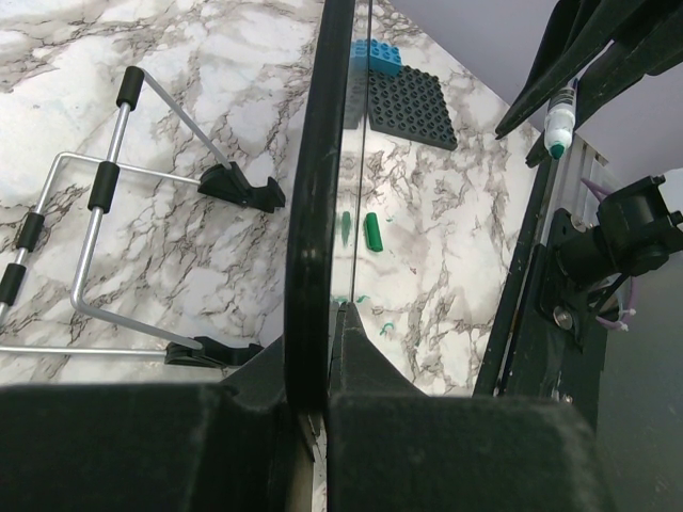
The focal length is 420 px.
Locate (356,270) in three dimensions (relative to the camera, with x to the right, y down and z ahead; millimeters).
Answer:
(12, 9, 405)

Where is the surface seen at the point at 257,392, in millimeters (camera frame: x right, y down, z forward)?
(-16, 23, 75)

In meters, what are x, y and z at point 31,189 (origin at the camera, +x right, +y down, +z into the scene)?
(-0.230, -0.053, 0.304)

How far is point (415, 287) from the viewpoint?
42.7 cm

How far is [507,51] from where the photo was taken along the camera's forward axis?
0.676 meters

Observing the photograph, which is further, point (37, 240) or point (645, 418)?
point (645, 418)

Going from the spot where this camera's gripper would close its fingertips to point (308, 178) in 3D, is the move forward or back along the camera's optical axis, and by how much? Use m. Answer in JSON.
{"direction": "back", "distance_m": 0.080}

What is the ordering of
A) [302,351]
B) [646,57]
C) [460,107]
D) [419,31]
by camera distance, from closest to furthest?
[302,351] < [646,57] < [460,107] < [419,31]

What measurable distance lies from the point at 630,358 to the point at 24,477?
0.646m

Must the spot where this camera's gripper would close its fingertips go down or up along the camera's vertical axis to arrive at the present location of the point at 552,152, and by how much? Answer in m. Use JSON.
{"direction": "up", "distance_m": 0.052}

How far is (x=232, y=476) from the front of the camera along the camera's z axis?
0.042 m

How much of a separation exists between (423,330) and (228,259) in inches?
7.70

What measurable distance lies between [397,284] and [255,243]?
14.6 cm

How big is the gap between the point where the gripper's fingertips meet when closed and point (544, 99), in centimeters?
12.7

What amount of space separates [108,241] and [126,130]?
0.357 feet

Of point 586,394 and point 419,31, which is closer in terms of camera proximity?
point 586,394

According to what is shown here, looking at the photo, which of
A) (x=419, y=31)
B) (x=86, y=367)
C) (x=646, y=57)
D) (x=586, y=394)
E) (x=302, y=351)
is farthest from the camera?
(x=419, y=31)

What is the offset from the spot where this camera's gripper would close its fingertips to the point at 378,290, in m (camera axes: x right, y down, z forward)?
(0.039, 0.010, 0.256)

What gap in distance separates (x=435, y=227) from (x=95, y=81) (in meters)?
0.364

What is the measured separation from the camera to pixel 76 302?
190mm

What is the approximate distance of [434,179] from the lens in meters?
0.514

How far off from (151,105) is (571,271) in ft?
1.669

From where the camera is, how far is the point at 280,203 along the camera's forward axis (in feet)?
1.226

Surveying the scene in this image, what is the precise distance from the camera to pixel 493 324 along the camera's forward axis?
0.456 m

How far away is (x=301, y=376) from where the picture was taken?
7.1cm

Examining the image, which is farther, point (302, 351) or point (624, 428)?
point (624, 428)

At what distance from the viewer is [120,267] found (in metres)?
0.308
